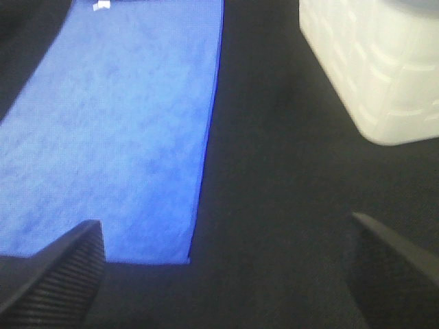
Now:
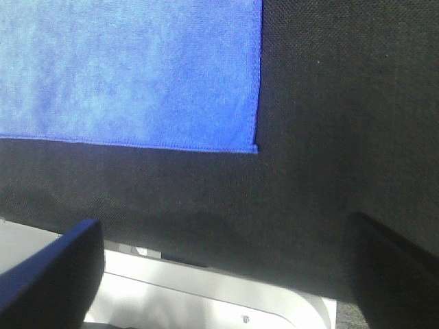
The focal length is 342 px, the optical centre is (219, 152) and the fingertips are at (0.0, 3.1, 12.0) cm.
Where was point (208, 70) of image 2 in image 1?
[163, 212]
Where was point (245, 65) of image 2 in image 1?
[187, 211]
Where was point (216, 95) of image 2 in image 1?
[166, 227]
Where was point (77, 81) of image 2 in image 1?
[61, 216]
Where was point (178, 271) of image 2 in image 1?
out of view
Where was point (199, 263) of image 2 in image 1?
out of view
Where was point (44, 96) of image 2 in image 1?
[29, 224]
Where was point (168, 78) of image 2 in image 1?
[134, 216]
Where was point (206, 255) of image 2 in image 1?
out of view
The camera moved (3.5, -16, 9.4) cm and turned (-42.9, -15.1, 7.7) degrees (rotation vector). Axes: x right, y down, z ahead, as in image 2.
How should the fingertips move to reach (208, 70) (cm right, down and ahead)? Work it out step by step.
Same point in image 1: (163, 212)
Lens distortion: small
Without the rotation = (163, 212) rotated by (42.9, 15.1, -7.7) degrees = (246, -68)
Disparity in y = -68 − 70 = -138 px
Pixels from centre = -68 − 152 = -220 px
Depth = (focal length × move down − pixels from centre × move ahead) ÷ disparity = (342 × (-16) − (-220) × 9.4) ÷ (-138) = (-5472 − (-2068)) ÷ (-138) = -3404 ÷ (-138) = 24.7 cm
Right of the camera = (x − centre x) × depth ÷ focal length = (208 − 219) × 24.7 ÷ 342 = -0.8 cm
Down from the camera = (y − centre y) × depth ÷ focal length = (70 − 152) × 24.7 ÷ 342 = -5.9 cm
Offset = (right, down, depth) − fingertips = (-0.8, -5.9, 24.7) − (0.0, 3.1, 12.0) = (-0.8, -9.0, 12.7) cm
Is that point where the fingertips would close? no
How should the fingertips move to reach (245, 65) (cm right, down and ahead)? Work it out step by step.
Same point in image 1: (187, 211)
Lens distortion: small
Without the rotation = (187, 211) rotated by (42.9, 15.1, -7.7) degrees = (274, -76)
Disparity in y = -76 − 65 = -141 px
Pixels from centre = -76 − 152 = -228 px
Depth = (focal length × move down − pixels from centre × move ahead) ÷ disparity = (342 × (-16) − (-228) × 9.4) ÷ (-141) = (-5472 − (-2143.2)) ÷ (-141) = -3328.8 ÷ (-141) = 23.6 cm
Right of the camera = (x − centre x) × depth ÷ focal length = (245 − 219) × 23.6 ÷ 342 = 1.8 cm
Down from the camera = (y − centre y) × depth ÷ focal length = (65 − 152) × 23.6 ÷ 342 = -6.0 cm
Offset = (right, down, depth) − fingertips = (1.8, -6.0, 23.6) − (0.0, 3.1, 12.0) = (1.8, -9.1, 11.6) cm
Is that point where the fingertips would close? no
